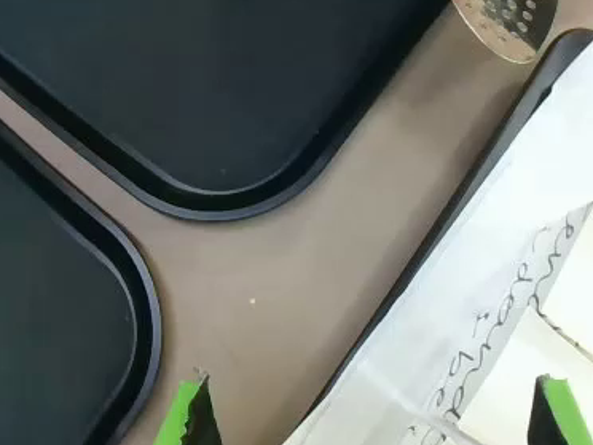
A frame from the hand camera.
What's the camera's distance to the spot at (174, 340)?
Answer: 25 cm
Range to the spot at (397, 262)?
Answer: 26 cm
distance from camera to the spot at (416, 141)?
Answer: 27 cm
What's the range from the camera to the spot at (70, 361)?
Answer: 24 cm
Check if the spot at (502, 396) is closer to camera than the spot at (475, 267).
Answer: Yes
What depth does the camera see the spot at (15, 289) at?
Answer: 25 cm
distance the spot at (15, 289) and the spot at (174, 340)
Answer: 8 cm
